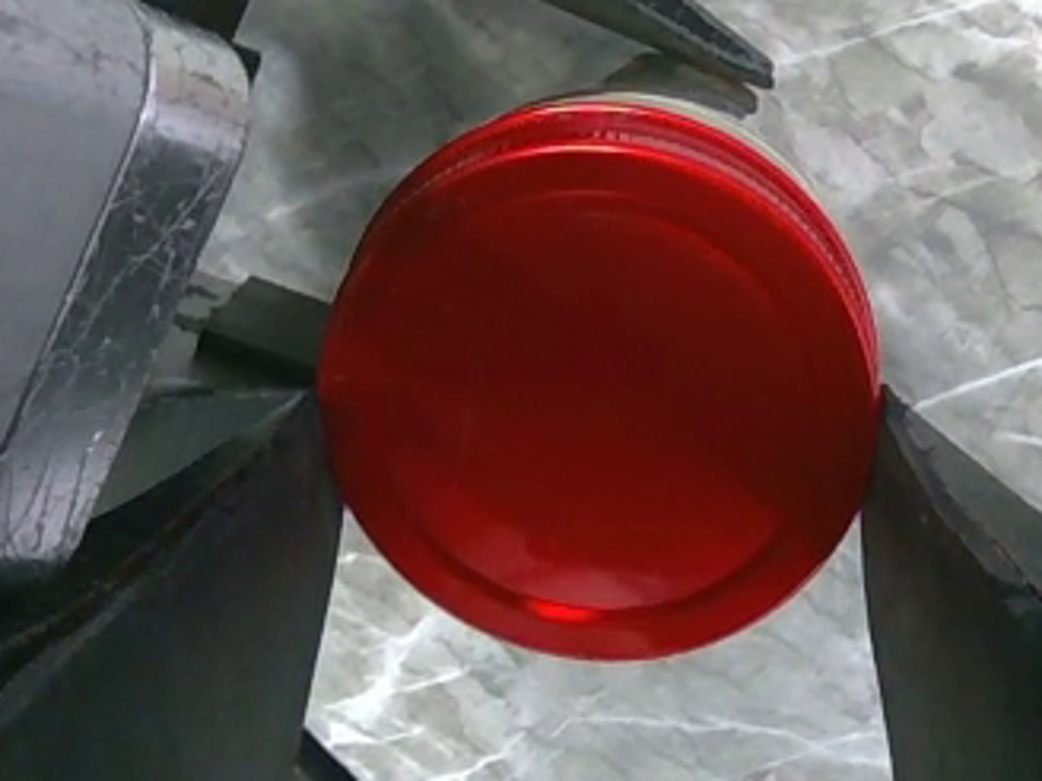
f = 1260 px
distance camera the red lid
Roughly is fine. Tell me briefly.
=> The range from the camera to the red lid is 5 in.
